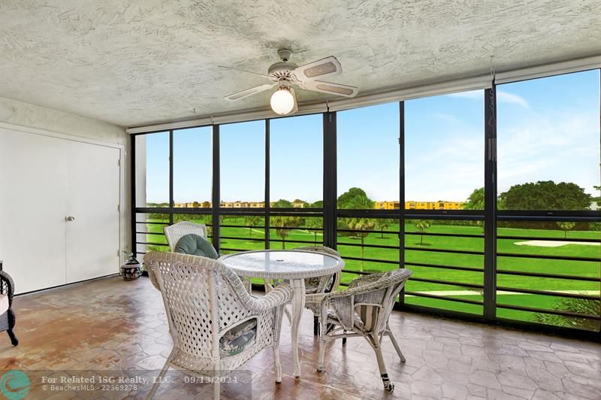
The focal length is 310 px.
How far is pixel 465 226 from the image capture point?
3.81 meters

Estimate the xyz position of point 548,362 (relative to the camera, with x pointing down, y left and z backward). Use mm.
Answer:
(1202, -1838, -2273)

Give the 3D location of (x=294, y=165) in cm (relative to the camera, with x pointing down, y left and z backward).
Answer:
(-58, 11, -505)

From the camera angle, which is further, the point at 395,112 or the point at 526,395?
the point at 395,112

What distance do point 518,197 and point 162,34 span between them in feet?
13.2

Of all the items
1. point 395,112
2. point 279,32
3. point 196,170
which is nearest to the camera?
point 279,32

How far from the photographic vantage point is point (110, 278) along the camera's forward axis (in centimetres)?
482

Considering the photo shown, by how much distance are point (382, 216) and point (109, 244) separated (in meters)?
4.26

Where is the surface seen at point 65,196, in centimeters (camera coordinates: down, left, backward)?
(-5, 329, -429)

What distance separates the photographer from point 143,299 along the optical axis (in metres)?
3.73

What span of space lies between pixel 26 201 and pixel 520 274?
5.72 meters

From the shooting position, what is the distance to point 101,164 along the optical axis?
4.77 meters

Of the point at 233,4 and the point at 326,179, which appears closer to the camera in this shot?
the point at 233,4

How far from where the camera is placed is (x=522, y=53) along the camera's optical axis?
254cm

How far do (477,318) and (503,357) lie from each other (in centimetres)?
76

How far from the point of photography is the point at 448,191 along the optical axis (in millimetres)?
3934

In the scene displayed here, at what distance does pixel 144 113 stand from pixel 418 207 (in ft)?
12.7

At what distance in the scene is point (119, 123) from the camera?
16.1 ft

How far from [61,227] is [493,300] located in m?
5.37

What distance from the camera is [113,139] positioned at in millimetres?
4984

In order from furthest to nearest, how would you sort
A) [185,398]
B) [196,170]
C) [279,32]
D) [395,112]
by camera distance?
1. [196,170]
2. [395,112]
3. [279,32]
4. [185,398]

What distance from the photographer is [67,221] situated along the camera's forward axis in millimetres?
4316

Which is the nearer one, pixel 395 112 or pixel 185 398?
pixel 185 398
